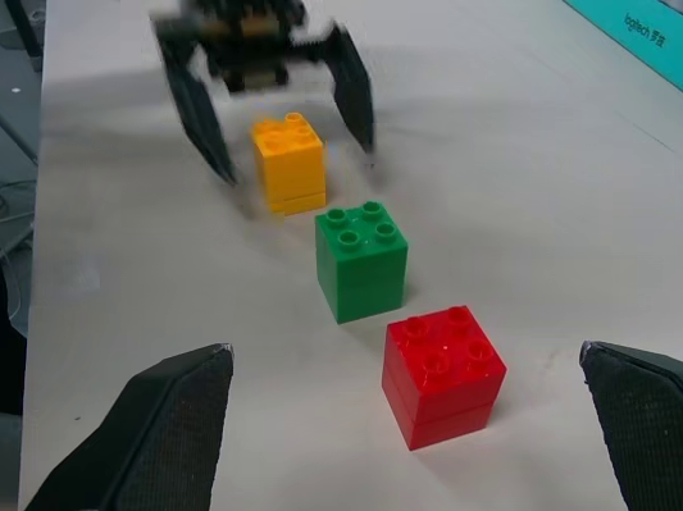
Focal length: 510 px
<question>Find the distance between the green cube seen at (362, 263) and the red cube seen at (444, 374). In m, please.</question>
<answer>~0.060 metres</answer>
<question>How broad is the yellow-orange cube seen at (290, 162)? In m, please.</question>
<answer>Around 0.033 metres, I'd say.</answer>
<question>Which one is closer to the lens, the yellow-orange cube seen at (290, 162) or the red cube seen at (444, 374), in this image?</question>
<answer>That's the red cube.</answer>
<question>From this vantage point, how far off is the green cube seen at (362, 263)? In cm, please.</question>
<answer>Somewhere near 19.5 centimetres.</answer>
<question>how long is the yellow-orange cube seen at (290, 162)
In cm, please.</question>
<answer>I'd guess 4.7 centimetres.</answer>
